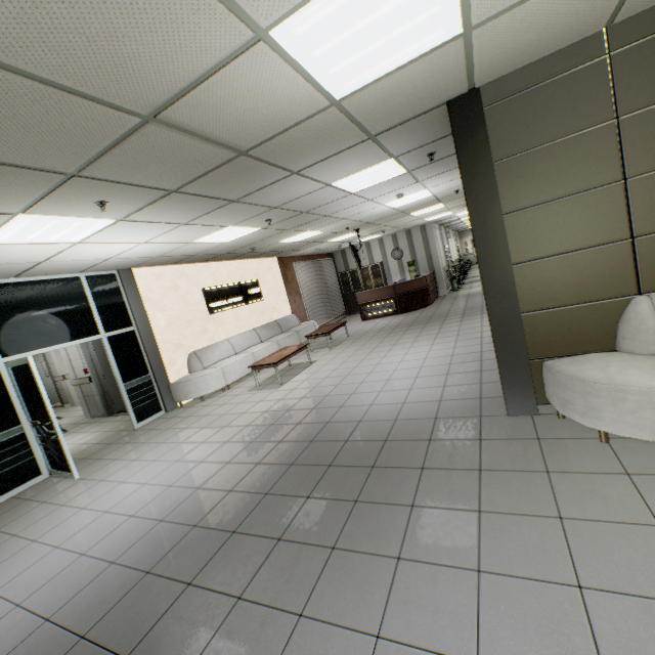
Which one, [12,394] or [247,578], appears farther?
[12,394]

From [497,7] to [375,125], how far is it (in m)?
1.35

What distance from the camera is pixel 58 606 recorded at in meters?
2.58

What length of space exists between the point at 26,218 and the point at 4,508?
4198mm

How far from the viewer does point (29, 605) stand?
2674 mm

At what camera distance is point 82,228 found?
3986 mm

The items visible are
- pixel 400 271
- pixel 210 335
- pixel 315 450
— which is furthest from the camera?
pixel 400 271

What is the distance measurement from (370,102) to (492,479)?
3338 mm

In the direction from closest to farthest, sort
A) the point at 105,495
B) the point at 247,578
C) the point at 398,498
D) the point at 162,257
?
the point at 247,578, the point at 398,498, the point at 105,495, the point at 162,257

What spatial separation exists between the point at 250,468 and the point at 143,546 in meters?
1.24

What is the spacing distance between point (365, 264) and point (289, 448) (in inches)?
518

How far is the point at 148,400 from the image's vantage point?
714cm

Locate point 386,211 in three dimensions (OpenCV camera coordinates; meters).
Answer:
(1.53, -3.02, 8.51)

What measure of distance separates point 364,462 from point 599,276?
2.85 m

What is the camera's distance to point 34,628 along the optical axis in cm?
243

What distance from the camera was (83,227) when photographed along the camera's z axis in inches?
156

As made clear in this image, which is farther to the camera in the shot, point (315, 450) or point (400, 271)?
point (400, 271)

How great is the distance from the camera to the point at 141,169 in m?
2.91

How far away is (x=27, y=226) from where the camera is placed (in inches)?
138

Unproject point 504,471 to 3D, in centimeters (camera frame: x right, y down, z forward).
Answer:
(150, 122, 277)

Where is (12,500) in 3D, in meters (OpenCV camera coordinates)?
(-4.63, 2.55, 4.82)

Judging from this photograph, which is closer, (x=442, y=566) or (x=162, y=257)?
(x=442, y=566)

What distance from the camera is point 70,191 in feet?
9.77
